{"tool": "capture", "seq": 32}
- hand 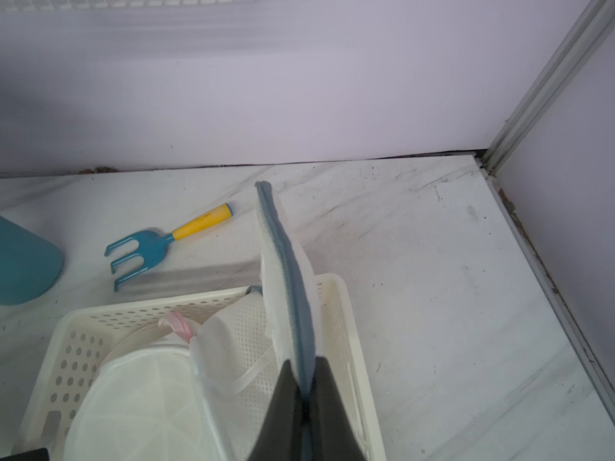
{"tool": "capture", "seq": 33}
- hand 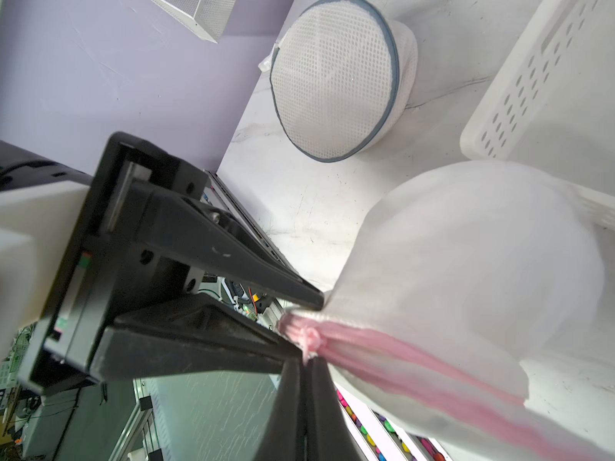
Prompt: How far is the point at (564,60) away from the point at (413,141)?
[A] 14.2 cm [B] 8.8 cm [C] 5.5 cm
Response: [A]

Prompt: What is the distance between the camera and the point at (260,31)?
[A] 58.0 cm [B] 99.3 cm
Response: [A]

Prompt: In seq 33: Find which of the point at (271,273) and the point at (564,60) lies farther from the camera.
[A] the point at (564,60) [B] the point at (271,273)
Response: [A]

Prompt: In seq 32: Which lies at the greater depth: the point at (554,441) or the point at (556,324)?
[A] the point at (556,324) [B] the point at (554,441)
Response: [A]

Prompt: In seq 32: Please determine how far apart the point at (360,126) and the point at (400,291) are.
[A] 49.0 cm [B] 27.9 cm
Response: [B]

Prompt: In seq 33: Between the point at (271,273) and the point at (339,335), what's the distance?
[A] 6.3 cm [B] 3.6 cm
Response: [B]

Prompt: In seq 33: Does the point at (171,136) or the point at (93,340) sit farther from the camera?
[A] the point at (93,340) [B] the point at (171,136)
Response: [B]

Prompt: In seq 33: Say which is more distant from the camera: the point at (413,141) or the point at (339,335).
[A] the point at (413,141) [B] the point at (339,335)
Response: [A]

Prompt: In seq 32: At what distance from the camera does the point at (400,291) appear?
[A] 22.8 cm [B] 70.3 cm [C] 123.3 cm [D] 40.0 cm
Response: [D]

